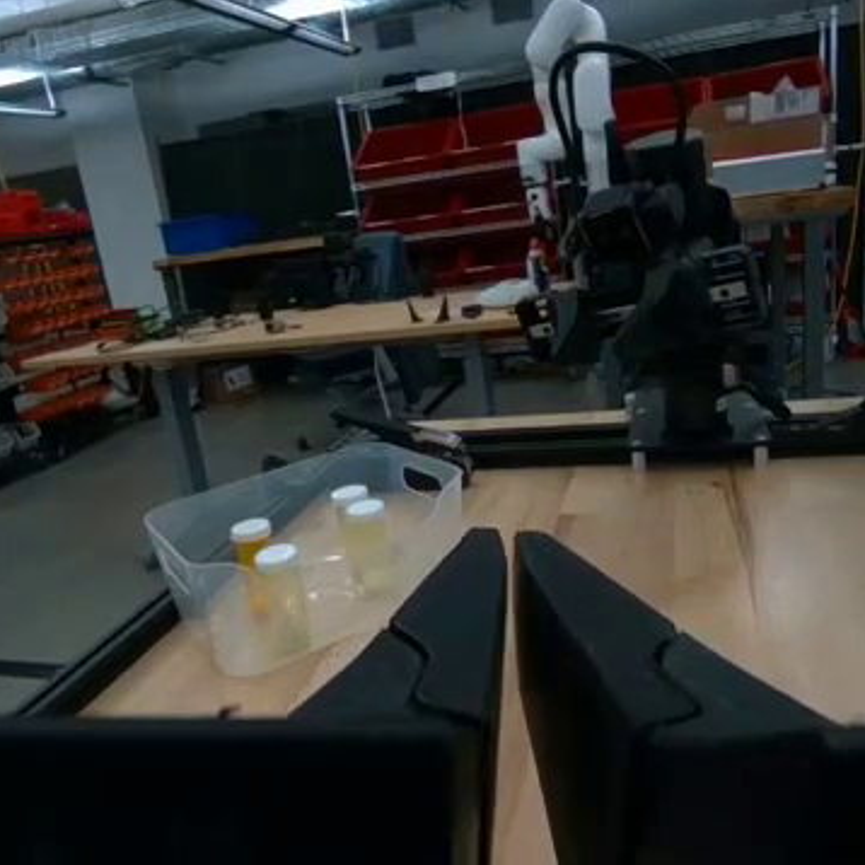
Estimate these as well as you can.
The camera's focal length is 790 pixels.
How far is the fingertip position from the round white cap at (279, 559), in centimetres? 38.8
